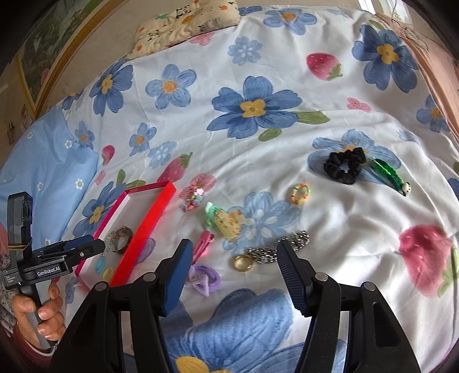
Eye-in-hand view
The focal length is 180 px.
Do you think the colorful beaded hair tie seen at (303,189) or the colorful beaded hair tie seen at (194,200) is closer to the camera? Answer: colorful beaded hair tie seen at (303,189)
